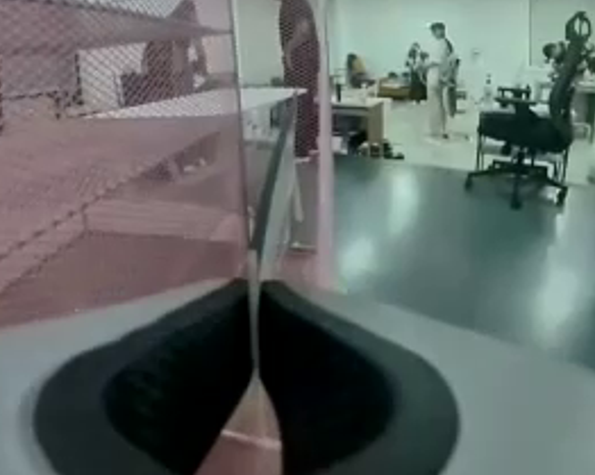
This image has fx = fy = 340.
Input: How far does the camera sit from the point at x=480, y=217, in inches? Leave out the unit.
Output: 75.1
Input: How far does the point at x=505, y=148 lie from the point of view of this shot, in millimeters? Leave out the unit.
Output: 2136
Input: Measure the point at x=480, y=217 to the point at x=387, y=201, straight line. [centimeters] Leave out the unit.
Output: 57.3
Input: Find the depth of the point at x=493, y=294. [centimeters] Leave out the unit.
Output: 130.6
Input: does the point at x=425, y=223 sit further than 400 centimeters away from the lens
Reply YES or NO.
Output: NO
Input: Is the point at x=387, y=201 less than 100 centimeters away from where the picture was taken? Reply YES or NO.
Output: NO
